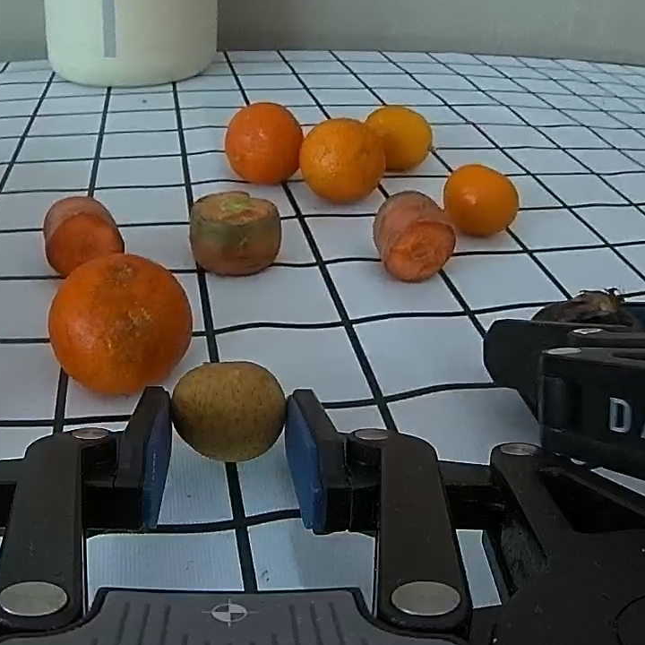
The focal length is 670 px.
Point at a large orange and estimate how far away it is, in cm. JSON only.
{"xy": [118, 322], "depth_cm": 18.0}
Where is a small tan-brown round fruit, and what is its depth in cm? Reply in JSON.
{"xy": [227, 408], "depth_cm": 14.0}
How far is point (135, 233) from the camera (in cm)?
28.5
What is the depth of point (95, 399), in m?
0.194
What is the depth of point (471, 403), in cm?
19.2
